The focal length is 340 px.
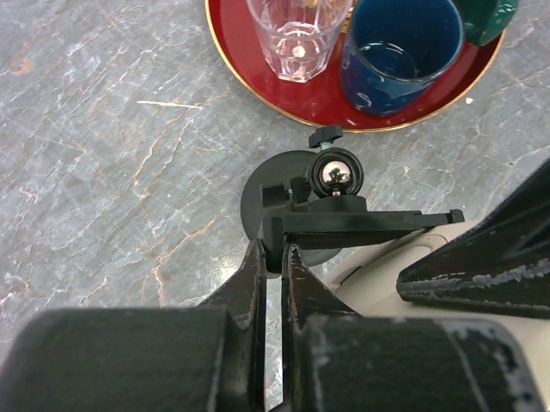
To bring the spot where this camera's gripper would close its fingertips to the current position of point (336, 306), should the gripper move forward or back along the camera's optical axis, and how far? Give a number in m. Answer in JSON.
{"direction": "back", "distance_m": 0.070}

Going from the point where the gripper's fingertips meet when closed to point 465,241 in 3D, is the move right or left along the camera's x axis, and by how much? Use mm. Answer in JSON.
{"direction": "right", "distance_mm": 55}

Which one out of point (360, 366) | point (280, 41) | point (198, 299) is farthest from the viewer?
point (198, 299)

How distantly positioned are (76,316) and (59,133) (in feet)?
1.278

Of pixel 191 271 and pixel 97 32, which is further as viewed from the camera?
pixel 97 32

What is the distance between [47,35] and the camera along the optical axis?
363 millimetres

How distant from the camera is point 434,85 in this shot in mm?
336

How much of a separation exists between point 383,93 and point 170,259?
0.250 m

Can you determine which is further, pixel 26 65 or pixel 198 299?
pixel 26 65

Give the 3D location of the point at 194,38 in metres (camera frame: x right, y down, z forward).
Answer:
(-0.091, -0.182, 0.358)

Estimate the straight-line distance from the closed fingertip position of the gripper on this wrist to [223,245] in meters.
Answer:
0.192

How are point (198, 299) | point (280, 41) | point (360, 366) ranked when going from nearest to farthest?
point (360, 366) < point (280, 41) < point (198, 299)

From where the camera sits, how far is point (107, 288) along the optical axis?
331 millimetres

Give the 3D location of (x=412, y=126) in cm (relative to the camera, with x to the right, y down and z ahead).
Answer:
(13.5, -8.2, 34.0)

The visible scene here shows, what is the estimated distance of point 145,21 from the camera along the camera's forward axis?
0.362 metres

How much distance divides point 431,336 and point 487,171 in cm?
36.0

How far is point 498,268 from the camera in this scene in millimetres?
74

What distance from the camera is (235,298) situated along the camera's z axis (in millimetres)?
86

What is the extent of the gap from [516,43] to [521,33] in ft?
0.041

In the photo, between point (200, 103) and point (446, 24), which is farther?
point (200, 103)

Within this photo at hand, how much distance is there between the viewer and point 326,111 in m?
0.340

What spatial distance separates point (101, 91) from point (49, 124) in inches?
2.57

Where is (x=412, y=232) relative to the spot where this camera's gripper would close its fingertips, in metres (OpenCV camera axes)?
(0.063, -0.007, 0.006)

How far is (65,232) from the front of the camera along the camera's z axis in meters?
0.338

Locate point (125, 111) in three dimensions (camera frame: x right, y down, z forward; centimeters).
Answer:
(-16.1, -10.1, 35.1)

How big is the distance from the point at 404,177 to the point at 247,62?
19.9cm

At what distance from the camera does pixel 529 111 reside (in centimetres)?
33.9
